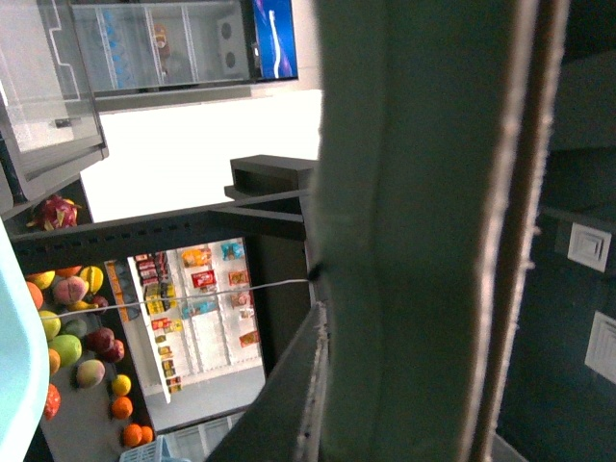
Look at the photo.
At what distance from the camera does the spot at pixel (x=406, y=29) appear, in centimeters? about 4.8 centimeters
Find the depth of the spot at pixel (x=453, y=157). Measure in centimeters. about 5.0 centimeters
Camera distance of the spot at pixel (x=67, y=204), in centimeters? about 107.5 centimeters
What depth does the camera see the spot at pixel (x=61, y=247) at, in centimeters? about 60.0 centimeters
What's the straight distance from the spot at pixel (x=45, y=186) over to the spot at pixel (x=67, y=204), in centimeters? about 35.0 centimeters
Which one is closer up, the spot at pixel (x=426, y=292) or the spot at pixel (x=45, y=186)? the spot at pixel (x=426, y=292)
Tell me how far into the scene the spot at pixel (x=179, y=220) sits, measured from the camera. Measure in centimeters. about 64.5 centimeters
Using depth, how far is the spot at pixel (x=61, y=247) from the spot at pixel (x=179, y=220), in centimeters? about 18.4 centimeters
